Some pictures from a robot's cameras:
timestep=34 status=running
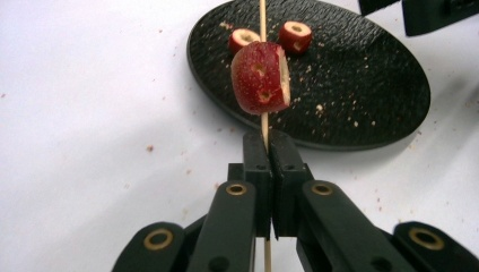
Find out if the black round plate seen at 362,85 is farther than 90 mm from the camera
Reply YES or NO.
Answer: YES
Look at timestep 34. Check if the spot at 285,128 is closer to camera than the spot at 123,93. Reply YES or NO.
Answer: YES
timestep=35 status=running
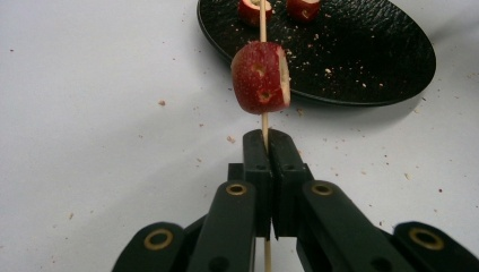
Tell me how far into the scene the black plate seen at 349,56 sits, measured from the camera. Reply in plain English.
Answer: 213 mm.
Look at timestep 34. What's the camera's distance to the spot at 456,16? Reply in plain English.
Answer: Somewhere near 186 mm.
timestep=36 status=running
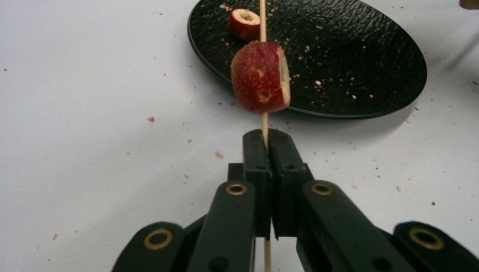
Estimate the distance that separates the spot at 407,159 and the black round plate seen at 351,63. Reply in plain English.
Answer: Around 97 mm, point to point.
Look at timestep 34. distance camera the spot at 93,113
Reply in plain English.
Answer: Looks like 180 mm.
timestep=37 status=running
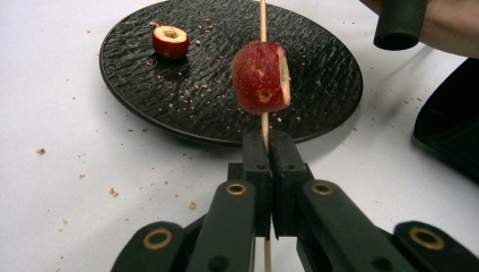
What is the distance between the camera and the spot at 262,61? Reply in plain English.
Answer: Maybe 80 mm.
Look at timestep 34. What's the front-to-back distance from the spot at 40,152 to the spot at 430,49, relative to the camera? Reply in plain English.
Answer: My estimate is 126 mm.
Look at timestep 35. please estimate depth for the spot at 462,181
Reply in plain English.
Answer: It's roughly 161 mm from the lens.
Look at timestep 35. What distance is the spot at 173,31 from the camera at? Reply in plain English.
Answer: Its depth is about 218 mm.
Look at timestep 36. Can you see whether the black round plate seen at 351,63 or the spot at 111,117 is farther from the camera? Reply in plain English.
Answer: That would be the black round plate seen at 351,63.
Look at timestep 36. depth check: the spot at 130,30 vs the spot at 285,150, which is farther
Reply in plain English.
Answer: It's the spot at 130,30.
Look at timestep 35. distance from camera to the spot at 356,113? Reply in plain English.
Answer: Around 186 mm.
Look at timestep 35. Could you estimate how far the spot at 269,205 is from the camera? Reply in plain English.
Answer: I'd estimate 80 mm.
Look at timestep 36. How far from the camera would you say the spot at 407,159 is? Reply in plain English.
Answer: The camera is 171 mm from the spot at 407,159.
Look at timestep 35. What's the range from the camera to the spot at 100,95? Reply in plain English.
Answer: I'd estimate 166 mm.
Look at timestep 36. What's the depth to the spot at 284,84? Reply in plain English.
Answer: Depth: 84 mm.
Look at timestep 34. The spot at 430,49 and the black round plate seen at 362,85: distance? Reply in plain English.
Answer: About 144 mm.
